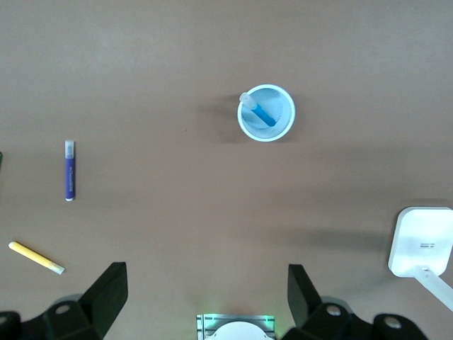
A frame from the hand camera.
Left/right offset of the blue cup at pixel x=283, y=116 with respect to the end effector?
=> Right by 0.117 m
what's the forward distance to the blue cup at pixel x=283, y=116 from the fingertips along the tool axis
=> Approximately 0.362 m
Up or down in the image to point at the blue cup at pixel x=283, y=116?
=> Up
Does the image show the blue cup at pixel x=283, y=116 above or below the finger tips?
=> Above
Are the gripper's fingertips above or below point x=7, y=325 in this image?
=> Above
